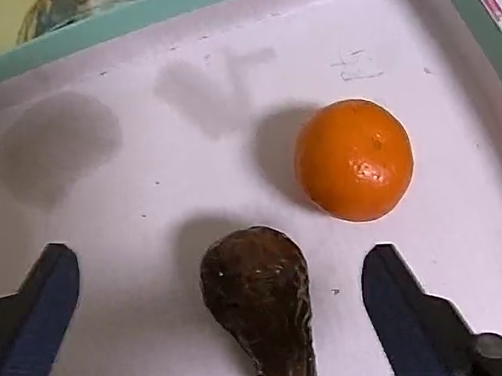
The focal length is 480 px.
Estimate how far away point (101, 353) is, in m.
0.155
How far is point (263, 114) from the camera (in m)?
0.185
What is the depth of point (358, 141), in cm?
14.0
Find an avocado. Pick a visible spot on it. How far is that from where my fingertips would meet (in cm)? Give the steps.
Where the fingertips would meet: pixel (221, 258), depth ≈ 12.9 cm
Avocado: pixel (263, 311), depth ≈ 12.7 cm
Forward = object depth - fingertip depth = 12.7 - 12.9 = -0.2 cm
Right of the fingertips ≈ 1.2 cm
Down from the fingertips ≈ 1.6 cm
Total distance = sqrt(forward^2 + right^2 + down^2) = sqrt((-0.2)^2 + 1.2^2 + 1.6^2) = 2.0 cm
